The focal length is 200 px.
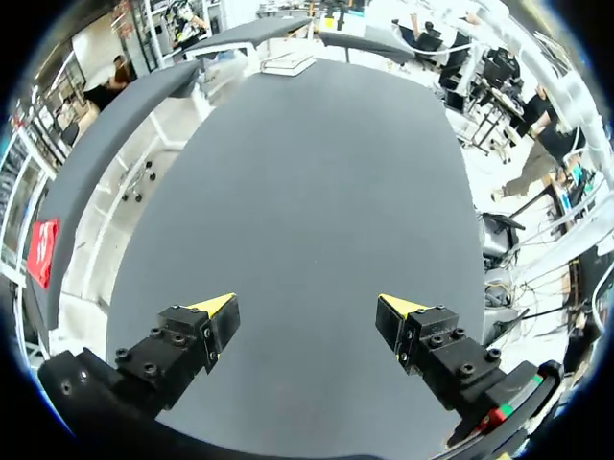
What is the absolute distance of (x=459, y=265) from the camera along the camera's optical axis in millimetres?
290

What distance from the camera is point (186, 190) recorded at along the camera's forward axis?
0.344 meters

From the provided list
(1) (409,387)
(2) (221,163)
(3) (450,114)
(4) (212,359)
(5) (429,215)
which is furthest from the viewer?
(3) (450,114)

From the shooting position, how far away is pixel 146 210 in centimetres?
32.5

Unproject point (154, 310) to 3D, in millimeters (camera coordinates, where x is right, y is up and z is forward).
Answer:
(-253, -137, 248)

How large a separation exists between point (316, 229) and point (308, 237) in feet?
0.058

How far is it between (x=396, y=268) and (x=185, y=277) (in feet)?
1.094

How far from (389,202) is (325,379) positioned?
30.4cm

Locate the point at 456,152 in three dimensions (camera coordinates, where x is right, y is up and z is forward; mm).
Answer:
(408, 206, 416)

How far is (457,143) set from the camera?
437 mm

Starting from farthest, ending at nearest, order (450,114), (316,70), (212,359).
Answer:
(450,114) > (316,70) > (212,359)

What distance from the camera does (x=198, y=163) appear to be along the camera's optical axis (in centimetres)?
37.3

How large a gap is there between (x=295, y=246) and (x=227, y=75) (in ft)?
9.997

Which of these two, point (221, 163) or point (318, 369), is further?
point (221, 163)

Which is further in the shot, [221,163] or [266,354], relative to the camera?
[221,163]

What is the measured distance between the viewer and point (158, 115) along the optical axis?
176.4cm

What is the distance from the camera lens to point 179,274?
27.7 centimetres

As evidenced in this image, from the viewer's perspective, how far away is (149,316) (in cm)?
24.2

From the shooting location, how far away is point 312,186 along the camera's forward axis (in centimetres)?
34.9

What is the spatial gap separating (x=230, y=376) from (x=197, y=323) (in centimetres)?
24.5

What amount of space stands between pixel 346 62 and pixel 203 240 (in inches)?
33.67

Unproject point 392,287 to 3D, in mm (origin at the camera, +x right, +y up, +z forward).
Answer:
(129, -90, 277)

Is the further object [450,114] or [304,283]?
[450,114]
